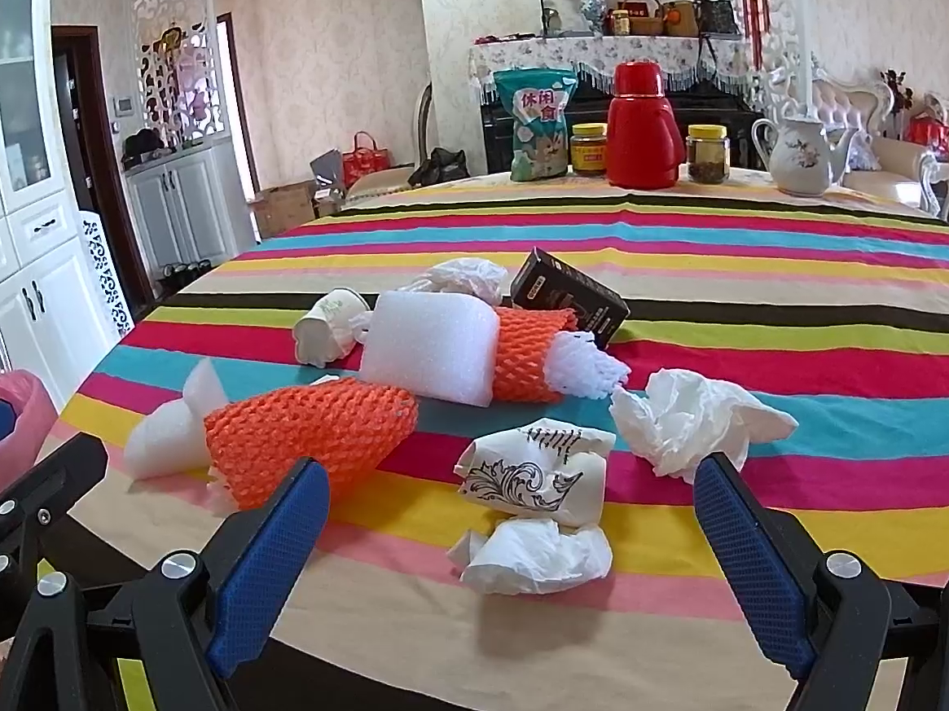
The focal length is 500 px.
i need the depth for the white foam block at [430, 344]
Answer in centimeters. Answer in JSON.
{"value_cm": 28.6}

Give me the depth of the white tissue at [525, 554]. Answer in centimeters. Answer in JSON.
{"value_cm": 19.2}

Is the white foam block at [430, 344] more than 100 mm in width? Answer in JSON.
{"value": false}

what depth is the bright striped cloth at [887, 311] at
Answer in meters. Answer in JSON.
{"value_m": 0.393}

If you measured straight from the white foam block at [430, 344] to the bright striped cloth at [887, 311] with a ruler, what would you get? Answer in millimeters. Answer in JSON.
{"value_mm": 427}

